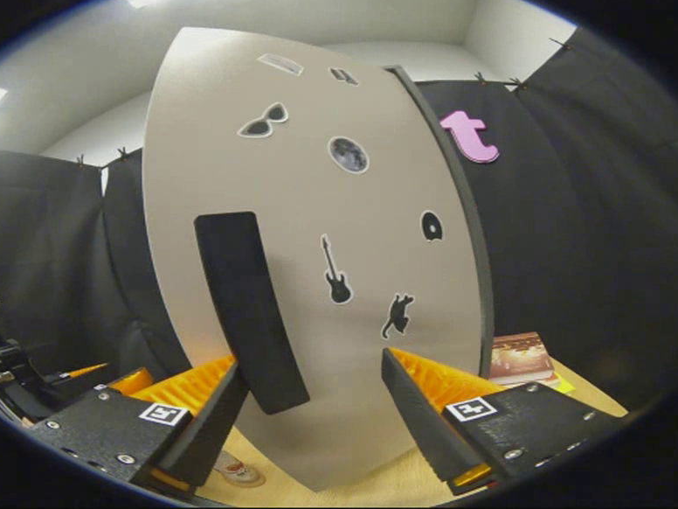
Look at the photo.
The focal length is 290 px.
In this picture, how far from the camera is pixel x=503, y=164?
35.9 cm.
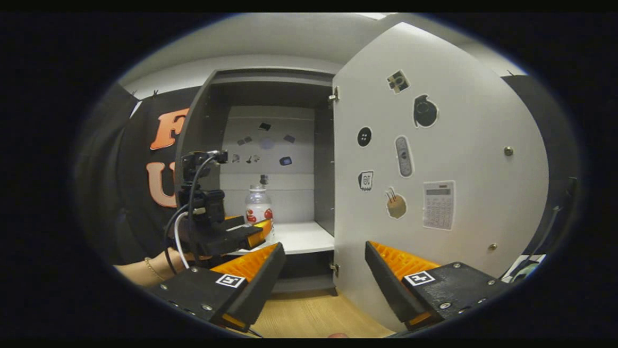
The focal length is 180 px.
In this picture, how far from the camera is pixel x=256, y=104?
25.1 cm.
